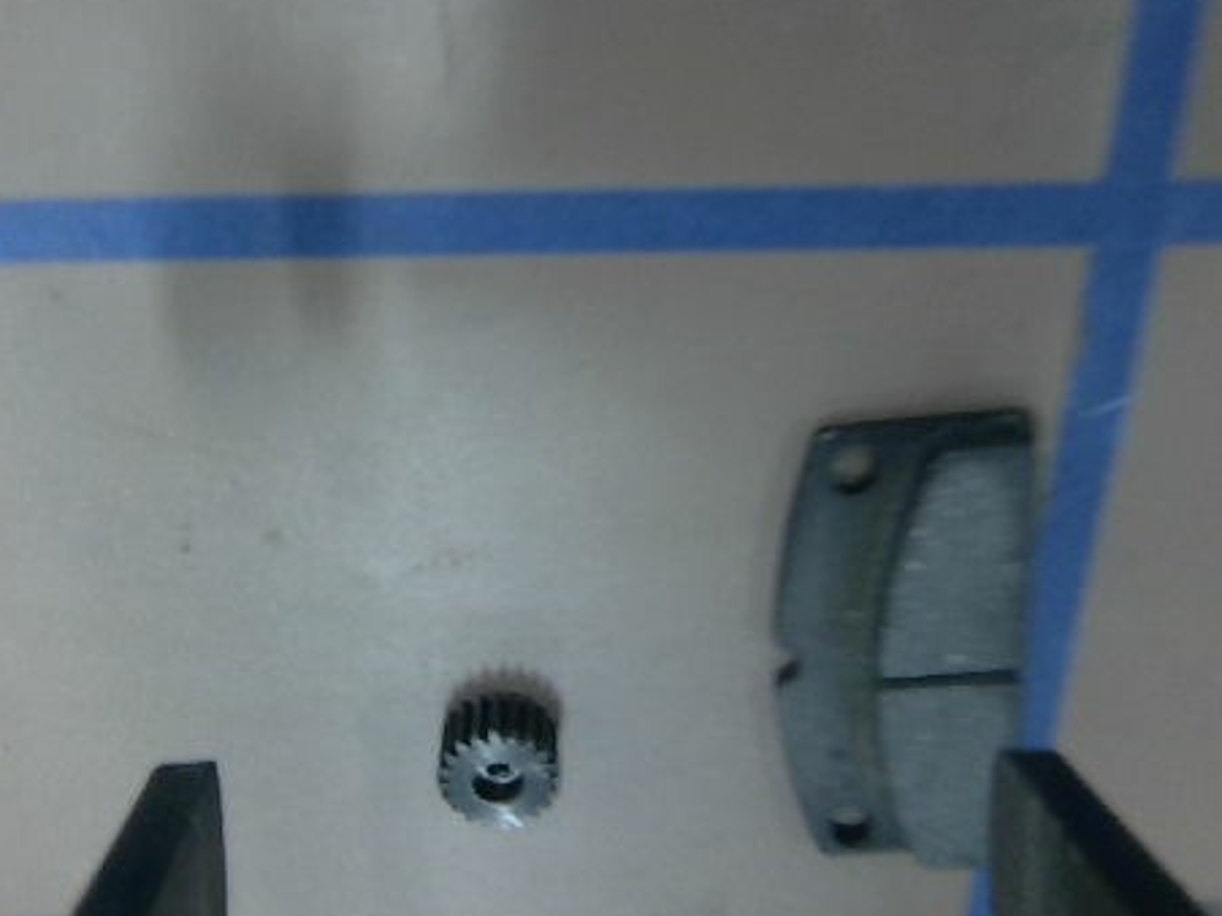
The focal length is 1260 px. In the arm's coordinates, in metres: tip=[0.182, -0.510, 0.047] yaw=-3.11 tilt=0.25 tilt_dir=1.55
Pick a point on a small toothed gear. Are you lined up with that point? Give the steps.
Small toothed gear: at (502, 735)
Where the gripper would land: (579, 555)
Offset right in the picture ≈ -0.014 m
Offset up in the picture ≈ -0.031 m
Picture right, in the arm's axes = (cos(yaw), sin(yaw)) = (cos(-3.11), sin(-3.11)) = (-1.000, -0.032)
Picture up, in the arm's axes = (-sin(yaw), cos(yaw)) = (0.032, -1.000)
Move = offset right × picture right + offset up × picture up = -0.014 × (-1.000, -0.032) + (-0.031) × (0.032, -1.000) = (0.013, 0.031) m
Target = tip + move = (0.182, -0.510) + (0.013, 0.031) = (0.195, -0.479) m
Length of the move = √(0.013² + 0.031²) = 0.034 m
Lined up (within 0.02 m)? 0.034 ≥ 0.02, so no
